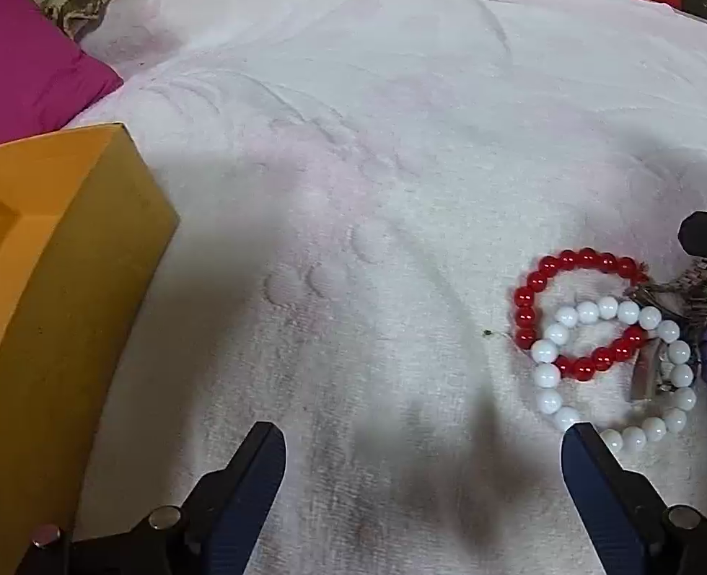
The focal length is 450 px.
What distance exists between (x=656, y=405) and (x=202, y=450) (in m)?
0.171

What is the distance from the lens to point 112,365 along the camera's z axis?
0.168 m

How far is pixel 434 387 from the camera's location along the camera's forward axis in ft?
0.509

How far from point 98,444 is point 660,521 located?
0.188 m

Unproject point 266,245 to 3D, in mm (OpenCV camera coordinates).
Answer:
(-39, -19, 195)

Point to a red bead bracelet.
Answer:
(526, 317)

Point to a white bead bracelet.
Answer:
(622, 381)

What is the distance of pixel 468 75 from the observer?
0.259 m

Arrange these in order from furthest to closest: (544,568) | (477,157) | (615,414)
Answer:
(477,157) → (615,414) → (544,568)

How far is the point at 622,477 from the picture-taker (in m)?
0.075

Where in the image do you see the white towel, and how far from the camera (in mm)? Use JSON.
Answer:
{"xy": [406, 121], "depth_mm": 234}

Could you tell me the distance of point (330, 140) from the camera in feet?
0.748

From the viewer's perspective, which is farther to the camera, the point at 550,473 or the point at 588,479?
the point at 550,473

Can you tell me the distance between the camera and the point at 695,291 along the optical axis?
14.9 cm

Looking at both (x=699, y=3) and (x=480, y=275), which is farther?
(x=699, y=3)

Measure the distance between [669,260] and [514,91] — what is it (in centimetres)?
14.4

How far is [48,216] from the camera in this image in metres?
0.230

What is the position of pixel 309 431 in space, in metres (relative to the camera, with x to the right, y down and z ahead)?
(-0.016, 0.050, 0.148)

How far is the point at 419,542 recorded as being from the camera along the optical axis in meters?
0.124

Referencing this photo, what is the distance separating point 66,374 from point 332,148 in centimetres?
16.4
